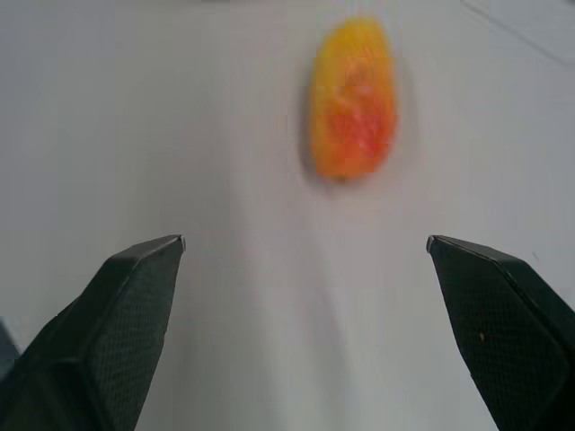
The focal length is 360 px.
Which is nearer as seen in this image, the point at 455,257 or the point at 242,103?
the point at 455,257

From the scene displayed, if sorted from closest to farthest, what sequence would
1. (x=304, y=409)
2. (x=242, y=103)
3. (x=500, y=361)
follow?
(x=500, y=361)
(x=304, y=409)
(x=242, y=103)

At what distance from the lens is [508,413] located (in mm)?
67

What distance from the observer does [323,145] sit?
0.672 feet

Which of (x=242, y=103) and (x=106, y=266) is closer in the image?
(x=106, y=266)

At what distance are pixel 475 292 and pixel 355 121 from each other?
0.477 feet

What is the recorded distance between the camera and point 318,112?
8.18 inches

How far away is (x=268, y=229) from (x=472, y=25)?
9.41 inches

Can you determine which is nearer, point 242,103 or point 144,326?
point 144,326

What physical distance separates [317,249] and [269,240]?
0.100ft

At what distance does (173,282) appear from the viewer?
0.310 feet

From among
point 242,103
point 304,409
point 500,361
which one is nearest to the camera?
point 500,361

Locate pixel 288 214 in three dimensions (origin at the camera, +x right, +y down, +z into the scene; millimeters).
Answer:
(4, 0, 228)

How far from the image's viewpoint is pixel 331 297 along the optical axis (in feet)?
0.688

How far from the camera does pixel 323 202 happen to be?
0.758 ft

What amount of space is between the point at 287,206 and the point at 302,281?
0.162ft

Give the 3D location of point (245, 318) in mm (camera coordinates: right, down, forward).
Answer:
(-21, 60, 204)

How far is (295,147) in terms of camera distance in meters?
0.244

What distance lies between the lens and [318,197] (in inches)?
9.15

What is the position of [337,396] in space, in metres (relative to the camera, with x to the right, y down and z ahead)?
(0.029, 0.098, 0.190)

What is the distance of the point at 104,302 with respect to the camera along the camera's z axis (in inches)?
2.44

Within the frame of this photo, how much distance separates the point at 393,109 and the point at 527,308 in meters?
0.184
